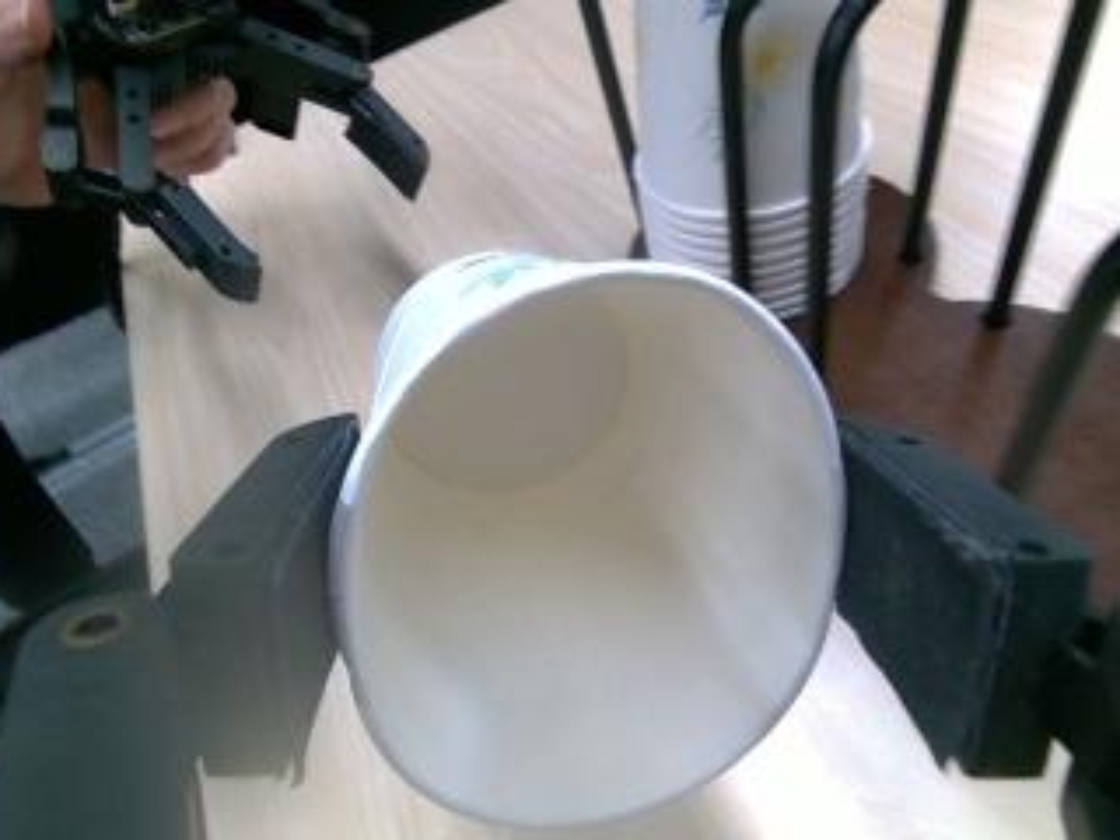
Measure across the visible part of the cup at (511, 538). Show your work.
Physical size ≈ 6.0 cm
Edge pixels: (332, 529), (839, 556)
Size in pixels = √((839 - 332)² + (556 - 529)²) = 508 px
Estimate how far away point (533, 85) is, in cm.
42.4
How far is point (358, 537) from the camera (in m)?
0.082
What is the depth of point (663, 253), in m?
0.256
